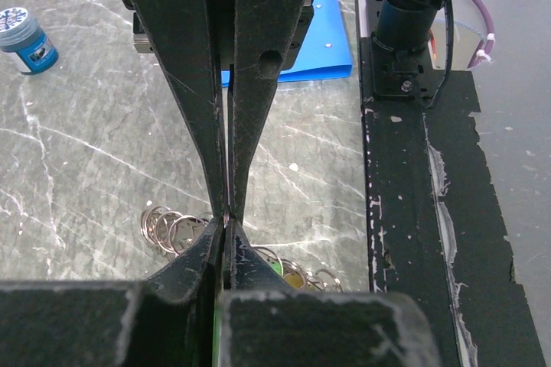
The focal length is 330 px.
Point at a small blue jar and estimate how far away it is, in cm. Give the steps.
Position in the image: (18, 36)
Opposite edges: (5, 52), (41, 28)
Span in pixels = √((41 − 5)² + (52 − 28)²) = 43 px
Physical span ≈ 6.0 cm
Depth = focal length × physical span / span in pixels = 330 × 6.0 / 43 = 46.0 cm
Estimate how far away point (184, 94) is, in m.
0.112
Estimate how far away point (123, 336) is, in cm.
3.1
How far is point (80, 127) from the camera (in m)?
0.428
